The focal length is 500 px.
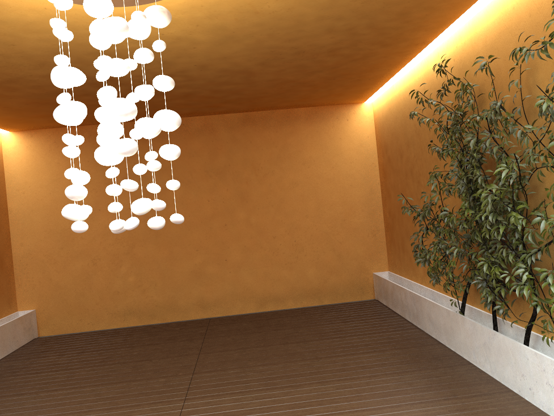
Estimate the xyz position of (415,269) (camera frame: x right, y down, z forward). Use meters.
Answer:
(1.78, 0.79, 6.41)

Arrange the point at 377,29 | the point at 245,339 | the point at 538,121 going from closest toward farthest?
the point at 538,121 → the point at 377,29 → the point at 245,339

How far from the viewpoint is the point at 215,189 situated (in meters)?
7.52

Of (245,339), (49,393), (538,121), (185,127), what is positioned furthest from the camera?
(185,127)

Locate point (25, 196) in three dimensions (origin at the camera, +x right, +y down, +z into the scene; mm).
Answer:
(-3646, -165, 7338)

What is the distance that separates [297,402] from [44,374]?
3.01m

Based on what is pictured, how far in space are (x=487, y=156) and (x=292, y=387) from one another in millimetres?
2567

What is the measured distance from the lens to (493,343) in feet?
13.0

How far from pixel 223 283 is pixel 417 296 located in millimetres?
3021

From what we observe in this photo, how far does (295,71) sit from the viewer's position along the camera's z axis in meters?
5.52

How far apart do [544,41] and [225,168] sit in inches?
208

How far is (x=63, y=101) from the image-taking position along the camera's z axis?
8.70 ft

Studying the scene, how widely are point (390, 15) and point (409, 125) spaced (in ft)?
7.34

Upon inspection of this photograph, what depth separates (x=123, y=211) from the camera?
7.43m

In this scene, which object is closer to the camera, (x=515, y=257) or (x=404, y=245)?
(x=515, y=257)

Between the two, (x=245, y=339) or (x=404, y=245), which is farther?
(x=404, y=245)

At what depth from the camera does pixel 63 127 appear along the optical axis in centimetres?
738

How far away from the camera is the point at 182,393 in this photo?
4.39 m

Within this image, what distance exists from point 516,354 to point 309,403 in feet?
5.16

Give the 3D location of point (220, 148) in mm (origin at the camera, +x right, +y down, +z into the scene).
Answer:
(-848, -890, 7525)

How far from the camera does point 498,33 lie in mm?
3914

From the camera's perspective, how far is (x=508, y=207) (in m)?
3.17

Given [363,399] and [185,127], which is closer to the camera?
[363,399]
